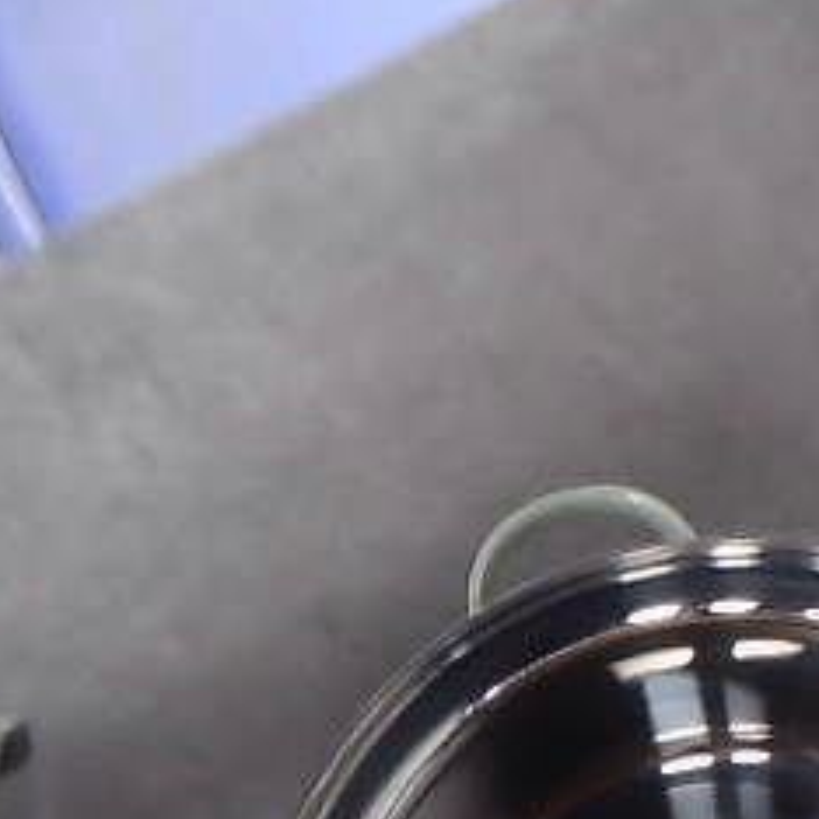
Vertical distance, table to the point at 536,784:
76mm
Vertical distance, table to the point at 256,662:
0mm
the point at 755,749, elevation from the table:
69mm
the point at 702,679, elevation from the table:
96mm
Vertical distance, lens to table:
497mm
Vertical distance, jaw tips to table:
375mm
